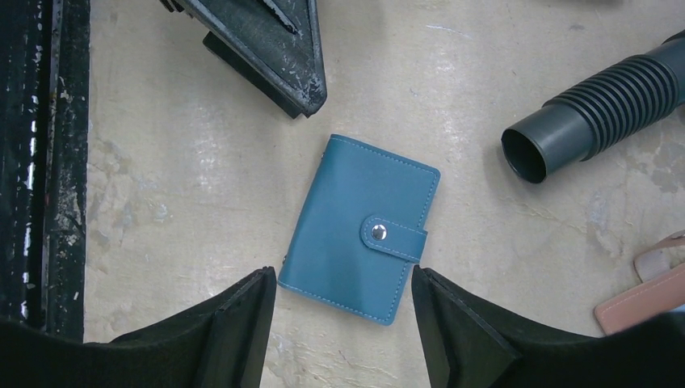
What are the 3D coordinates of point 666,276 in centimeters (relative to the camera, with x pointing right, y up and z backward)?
(21.1, -5.2, -23.1)

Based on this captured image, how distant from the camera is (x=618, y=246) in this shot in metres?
0.24

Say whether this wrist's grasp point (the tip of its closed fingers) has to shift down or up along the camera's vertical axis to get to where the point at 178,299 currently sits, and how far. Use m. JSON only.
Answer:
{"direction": "down", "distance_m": 0.032}

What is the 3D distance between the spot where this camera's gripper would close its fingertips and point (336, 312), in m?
0.10

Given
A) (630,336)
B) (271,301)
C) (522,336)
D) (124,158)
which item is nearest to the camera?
(630,336)

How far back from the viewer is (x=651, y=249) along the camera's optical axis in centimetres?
22.0

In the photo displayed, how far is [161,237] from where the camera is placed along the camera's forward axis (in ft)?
0.79

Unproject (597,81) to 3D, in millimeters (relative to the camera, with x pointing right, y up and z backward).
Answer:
(157, 74, -219)

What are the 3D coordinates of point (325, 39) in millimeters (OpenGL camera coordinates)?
(-17, 119, -263)

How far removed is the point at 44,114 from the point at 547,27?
1.255ft

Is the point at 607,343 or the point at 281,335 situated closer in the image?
the point at 607,343

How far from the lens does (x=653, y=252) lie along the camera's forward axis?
0.777 feet

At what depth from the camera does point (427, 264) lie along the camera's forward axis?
0.24m

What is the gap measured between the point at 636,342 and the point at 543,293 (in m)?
0.23

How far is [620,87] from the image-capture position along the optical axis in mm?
212

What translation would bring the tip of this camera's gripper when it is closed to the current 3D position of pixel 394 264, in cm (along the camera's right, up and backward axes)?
(3.1, -0.5, -7.1)

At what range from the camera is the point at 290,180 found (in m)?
0.25

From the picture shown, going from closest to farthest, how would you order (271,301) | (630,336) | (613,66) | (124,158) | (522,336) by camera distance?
(630,336)
(522,336)
(271,301)
(613,66)
(124,158)

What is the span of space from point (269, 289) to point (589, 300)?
8.63 inches

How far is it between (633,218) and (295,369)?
10.00 inches

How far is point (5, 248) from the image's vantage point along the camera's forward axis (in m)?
0.24

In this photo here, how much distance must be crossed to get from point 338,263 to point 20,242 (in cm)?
21.9

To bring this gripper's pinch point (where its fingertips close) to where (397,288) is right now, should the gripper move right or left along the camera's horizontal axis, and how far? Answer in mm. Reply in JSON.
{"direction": "right", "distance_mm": 32}

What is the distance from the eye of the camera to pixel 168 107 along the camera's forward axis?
0.26m

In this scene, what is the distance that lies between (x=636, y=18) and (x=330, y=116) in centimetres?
24.7

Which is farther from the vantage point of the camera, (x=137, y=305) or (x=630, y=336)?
(x=137, y=305)
